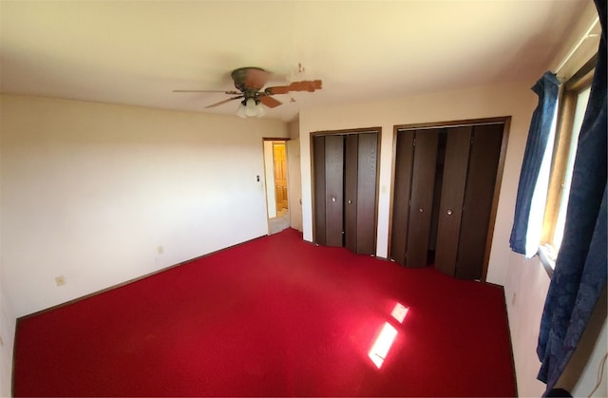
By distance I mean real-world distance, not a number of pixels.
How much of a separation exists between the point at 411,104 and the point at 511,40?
4.65ft

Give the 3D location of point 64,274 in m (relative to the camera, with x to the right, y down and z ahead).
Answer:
(-2.62, 0.82, 2.49)

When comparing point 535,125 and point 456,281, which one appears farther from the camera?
point 456,281

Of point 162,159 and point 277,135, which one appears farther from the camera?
point 277,135

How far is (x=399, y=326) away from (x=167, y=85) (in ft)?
9.93

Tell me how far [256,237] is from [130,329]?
7.68 feet

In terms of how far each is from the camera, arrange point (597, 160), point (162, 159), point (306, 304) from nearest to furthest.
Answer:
point (597, 160), point (306, 304), point (162, 159)

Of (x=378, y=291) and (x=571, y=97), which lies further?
(x=378, y=291)

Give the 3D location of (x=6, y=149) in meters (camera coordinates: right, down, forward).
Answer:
(-2.76, -0.46, 2.12)

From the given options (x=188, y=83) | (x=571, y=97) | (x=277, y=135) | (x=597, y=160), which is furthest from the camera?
(x=277, y=135)

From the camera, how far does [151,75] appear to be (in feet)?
5.91

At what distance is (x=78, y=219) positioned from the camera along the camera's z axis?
253cm

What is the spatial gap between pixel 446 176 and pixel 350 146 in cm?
129

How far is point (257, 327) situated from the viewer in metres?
2.12

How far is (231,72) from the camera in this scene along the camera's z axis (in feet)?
5.83

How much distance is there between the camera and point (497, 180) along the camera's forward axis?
242cm

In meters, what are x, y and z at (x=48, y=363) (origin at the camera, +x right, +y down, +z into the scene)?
(-2.02, 1.30, 1.81)

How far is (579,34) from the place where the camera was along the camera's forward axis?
1.17m

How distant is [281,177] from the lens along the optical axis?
643 centimetres

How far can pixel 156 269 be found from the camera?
10.3 ft

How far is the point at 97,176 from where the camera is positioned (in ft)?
8.50

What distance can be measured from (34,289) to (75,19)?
9.06ft

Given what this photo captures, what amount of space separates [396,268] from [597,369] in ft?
7.98
